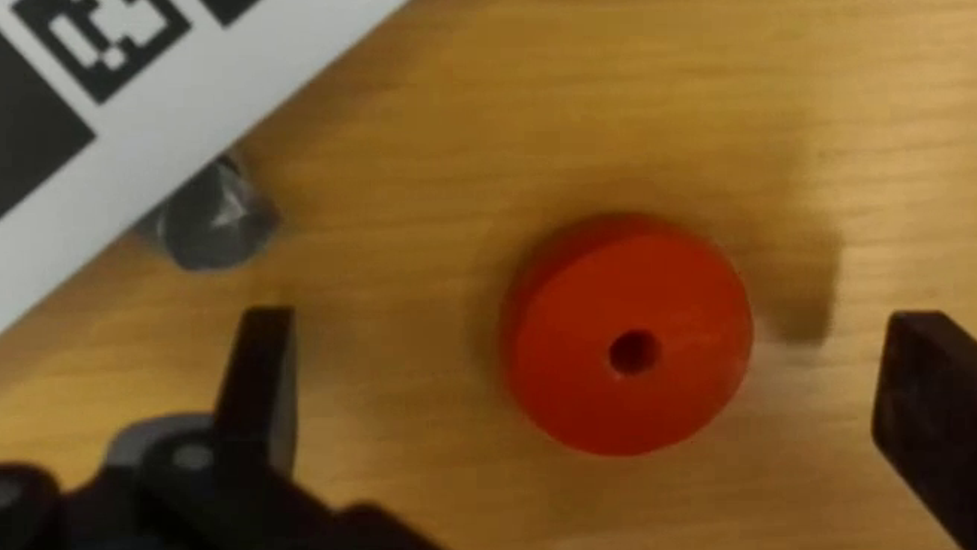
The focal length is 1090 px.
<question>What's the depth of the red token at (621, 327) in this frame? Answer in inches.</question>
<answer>around 6.2 inches</answer>
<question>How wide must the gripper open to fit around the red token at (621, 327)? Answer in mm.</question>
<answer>around 37 millimeters</answer>
